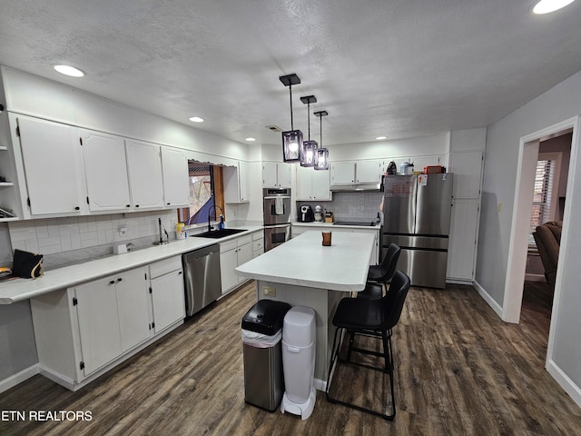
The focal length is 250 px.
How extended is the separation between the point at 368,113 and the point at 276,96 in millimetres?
1217

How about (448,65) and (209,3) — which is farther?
(448,65)

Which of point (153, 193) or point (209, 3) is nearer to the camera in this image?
point (209, 3)

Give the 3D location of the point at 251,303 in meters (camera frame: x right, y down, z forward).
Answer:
(-0.54, 1.18, 3.43)

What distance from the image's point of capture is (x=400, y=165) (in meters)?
4.35

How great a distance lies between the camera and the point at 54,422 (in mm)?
1678

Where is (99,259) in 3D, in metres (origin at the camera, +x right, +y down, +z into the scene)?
(-1.88, 0.41, 2.46)

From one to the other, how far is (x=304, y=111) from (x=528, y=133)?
2334 millimetres

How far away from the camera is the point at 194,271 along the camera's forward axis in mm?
2982

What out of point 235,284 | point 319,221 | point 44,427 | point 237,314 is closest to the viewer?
point 44,427

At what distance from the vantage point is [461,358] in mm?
2293

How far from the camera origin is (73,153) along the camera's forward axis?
84.7 inches

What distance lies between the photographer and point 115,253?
8.64ft

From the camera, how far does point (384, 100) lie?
2535 millimetres

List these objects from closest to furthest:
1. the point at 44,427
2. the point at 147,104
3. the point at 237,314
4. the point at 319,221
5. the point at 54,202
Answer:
the point at 44,427 < the point at 54,202 < the point at 147,104 < the point at 237,314 < the point at 319,221

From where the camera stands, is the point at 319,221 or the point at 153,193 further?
the point at 319,221

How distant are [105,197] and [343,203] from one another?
3.92 m

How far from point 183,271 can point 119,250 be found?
0.68 m

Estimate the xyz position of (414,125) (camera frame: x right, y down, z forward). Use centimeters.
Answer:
(175, -130, 352)

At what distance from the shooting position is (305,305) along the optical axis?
189cm

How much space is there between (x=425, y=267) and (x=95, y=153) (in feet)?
14.7

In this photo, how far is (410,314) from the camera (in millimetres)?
3109

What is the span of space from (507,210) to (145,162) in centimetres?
422
